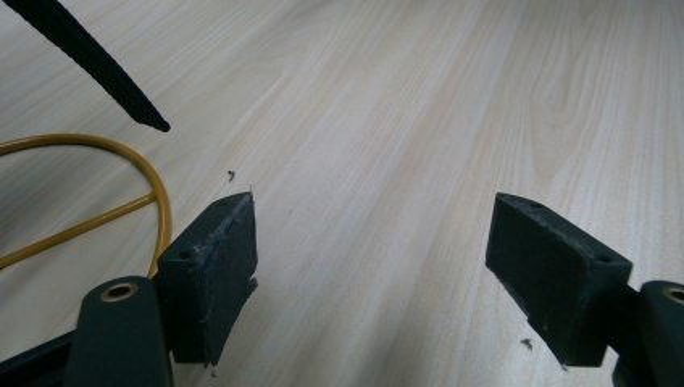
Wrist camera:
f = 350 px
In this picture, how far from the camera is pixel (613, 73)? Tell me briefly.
Measured from the camera, pixel (613, 73) is 21.1 cm away.
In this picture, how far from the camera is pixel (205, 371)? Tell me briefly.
Measured from the camera, pixel (205, 371) is 12.7 cm away.
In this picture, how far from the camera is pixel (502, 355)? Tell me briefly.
Measured from the camera, pixel (502, 355) is 12.7 cm away.
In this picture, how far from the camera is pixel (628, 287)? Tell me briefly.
Measured from the camera, pixel (628, 287) is 6.6 cm away.
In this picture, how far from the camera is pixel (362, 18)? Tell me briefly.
Measured from the camera, pixel (362, 18) is 25.6 cm away.
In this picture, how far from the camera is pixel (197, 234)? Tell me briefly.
Measured from the camera, pixel (197, 234) is 7.5 cm away.
